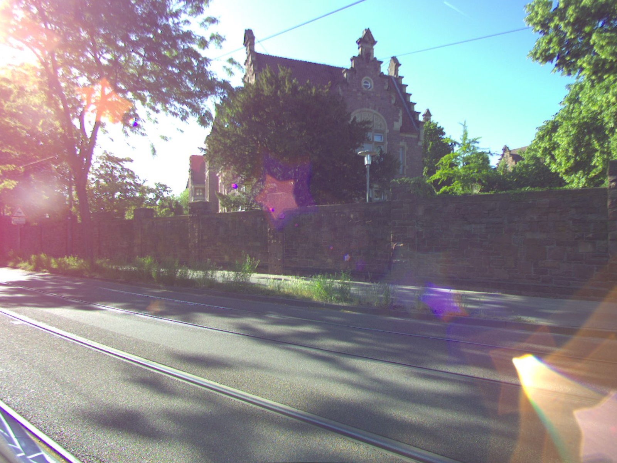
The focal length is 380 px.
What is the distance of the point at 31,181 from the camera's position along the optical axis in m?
36.6

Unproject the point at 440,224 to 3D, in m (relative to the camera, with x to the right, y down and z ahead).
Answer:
(3.40, -0.17, 9.88)

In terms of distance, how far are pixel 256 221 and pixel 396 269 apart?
5779 mm

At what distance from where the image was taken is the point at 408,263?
10.3 meters

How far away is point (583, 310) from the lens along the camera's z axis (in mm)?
6995

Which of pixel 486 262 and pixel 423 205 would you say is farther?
pixel 423 205

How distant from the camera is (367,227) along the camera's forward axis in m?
11.2

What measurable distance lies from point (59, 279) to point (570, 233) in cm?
1659

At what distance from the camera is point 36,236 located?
94.9 ft

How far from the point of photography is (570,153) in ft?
48.0

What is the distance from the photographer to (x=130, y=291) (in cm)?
1144

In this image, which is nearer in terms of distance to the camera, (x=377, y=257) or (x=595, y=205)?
(x=595, y=205)

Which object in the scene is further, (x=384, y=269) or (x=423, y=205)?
(x=384, y=269)

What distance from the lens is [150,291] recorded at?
1131 centimetres

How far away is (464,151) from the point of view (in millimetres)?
44187

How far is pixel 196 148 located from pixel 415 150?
969 inches

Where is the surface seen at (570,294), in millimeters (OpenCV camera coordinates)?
(5500, 1295, 8077)

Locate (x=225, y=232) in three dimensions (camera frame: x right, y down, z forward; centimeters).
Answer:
(-331, 4, 1527)

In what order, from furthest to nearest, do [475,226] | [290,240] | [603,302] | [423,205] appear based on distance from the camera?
[290,240], [423,205], [475,226], [603,302]

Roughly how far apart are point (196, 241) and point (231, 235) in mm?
2133

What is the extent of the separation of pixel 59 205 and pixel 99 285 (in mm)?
57901

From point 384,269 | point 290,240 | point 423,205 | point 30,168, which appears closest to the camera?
point 423,205

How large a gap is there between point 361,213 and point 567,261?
203 inches
